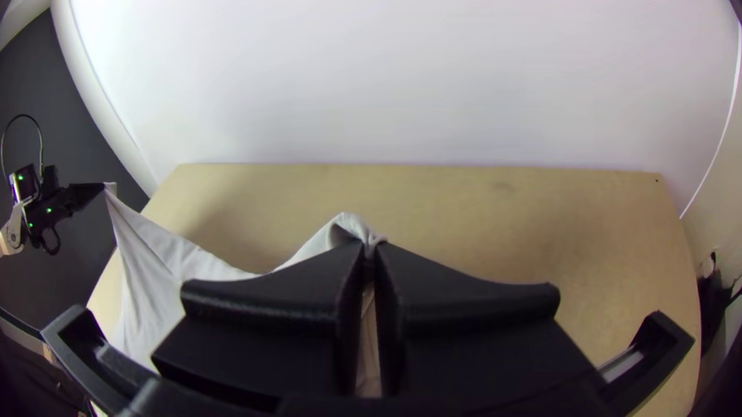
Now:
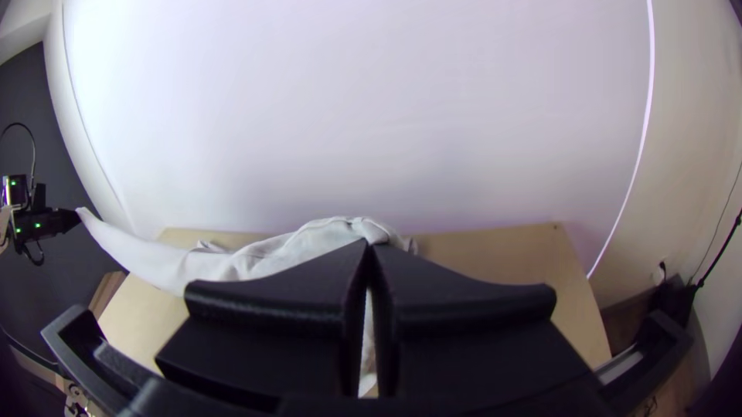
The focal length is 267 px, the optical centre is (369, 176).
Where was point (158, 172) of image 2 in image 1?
[163, 100]
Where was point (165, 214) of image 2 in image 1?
[176, 149]
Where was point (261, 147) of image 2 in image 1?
[276, 41]
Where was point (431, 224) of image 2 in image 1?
[510, 154]
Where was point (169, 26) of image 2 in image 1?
out of view
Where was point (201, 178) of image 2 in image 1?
[207, 98]
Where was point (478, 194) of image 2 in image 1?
[575, 119]
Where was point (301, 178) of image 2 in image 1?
[331, 81]
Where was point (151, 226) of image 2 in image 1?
[164, 166]
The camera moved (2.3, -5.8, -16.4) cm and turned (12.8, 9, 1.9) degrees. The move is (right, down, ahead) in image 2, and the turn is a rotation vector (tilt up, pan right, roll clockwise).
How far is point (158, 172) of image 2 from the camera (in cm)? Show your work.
Same point in image 1: (163, 100)
Lens distortion: too large to triangulate
Estimated depth ≈ 61.7 cm
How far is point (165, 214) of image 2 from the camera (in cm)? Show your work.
Same point in image 1: (176, 149)
Lens distortion: too large to triangulate
Estimated depth ≈ 71.4 cm
